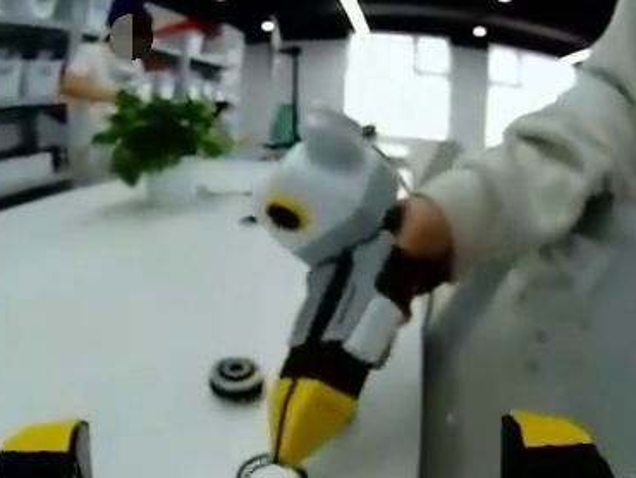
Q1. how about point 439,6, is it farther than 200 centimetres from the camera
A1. Yes.

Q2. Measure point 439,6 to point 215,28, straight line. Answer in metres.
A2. Estimated: 2.912 metres.

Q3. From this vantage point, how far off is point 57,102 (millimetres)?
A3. 1864 millimetres from the camera.

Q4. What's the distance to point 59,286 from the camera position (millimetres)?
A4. 412 millimetres or so.

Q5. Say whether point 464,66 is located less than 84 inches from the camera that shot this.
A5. No.

